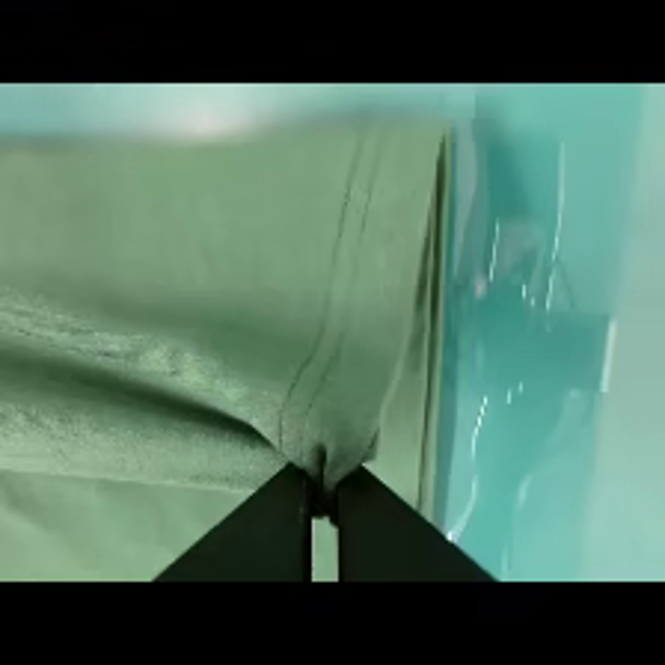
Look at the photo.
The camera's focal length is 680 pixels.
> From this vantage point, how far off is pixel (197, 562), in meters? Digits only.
0.110
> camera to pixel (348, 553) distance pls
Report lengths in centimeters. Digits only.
12.8
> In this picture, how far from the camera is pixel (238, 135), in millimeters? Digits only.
230
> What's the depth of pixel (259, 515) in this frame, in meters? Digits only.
0.128
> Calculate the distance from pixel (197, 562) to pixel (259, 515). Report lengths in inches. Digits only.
0.8
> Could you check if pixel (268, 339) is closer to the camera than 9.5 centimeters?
No
